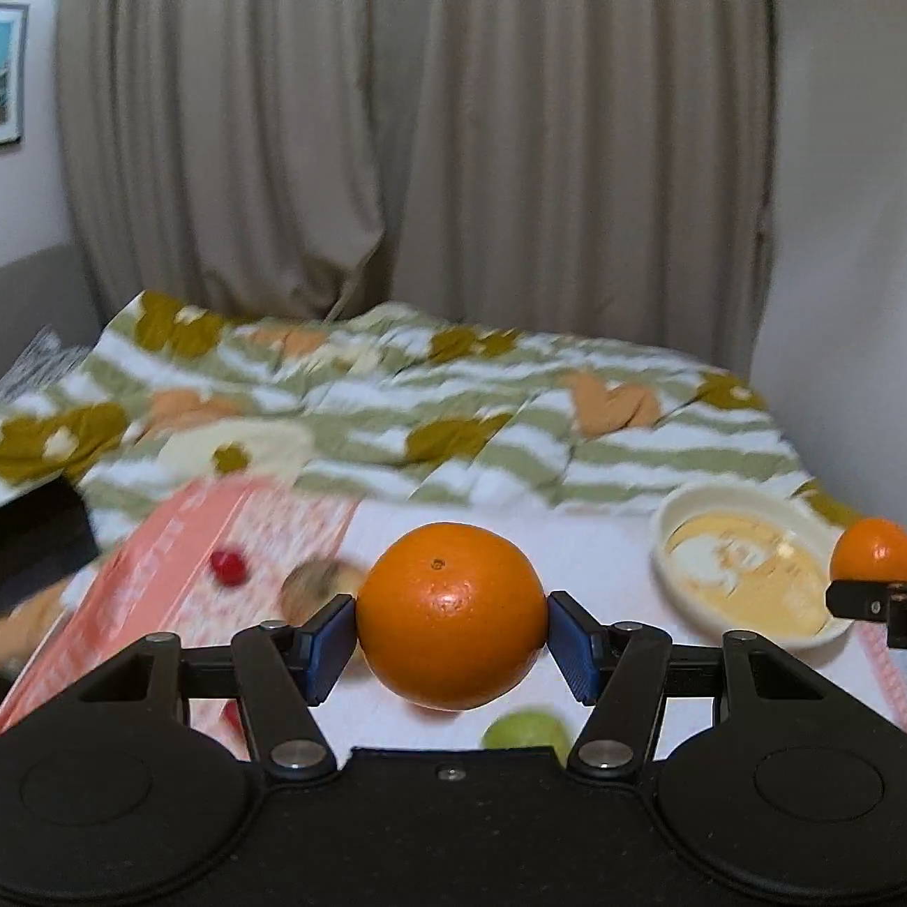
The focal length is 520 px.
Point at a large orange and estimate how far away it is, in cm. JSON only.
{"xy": [451, 605], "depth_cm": 12.4}
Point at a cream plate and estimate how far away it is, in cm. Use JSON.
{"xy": [800, 530], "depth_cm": 41.7}
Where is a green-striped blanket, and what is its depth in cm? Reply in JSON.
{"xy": [521, 461], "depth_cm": 79.3}
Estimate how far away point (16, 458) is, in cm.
74.9
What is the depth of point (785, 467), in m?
0.83
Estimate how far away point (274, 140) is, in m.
1.12
